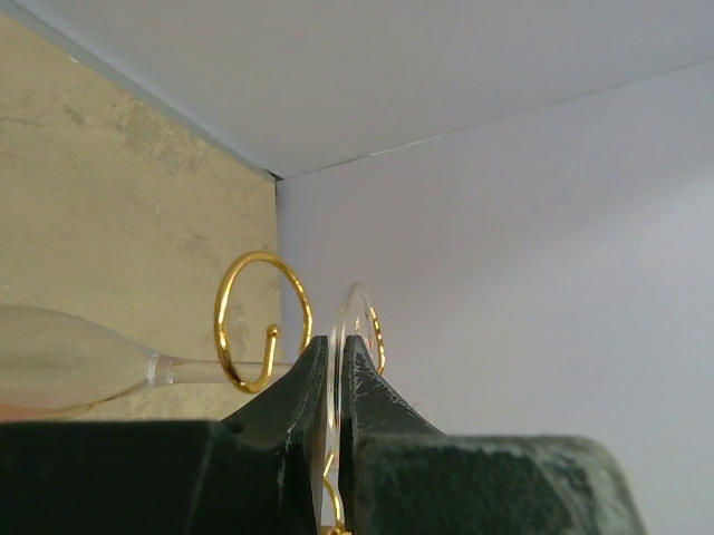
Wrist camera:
Operator: I'd like the distance from the camera to the spot at pixel (30, 177). Measure in meters. Format: JSON
Robot: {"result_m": 0.415}
Operator: Tell me which of the spot at pixel (488, 412) and the spot at pixel (316, 46) is more distant from the lens. Format: JSON
Robot: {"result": "spot at pixel (488, 412)"}
Operator: How far does the camera sit from the spot at pixel (517, 269) (meters)? Format: JSON
Robot: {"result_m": 0.709}
Operator: What's the range from the camera to the spot at pixel (87, 213) (meters)? Format: JSON
Robot: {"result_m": 0.464}
Operator: Compare the depth of the spot at pixel (490, 219) and the spot at pixel (548, 35). Which is farther? Format: JSON
Robot: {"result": "spot at pixel (490, 219)"}
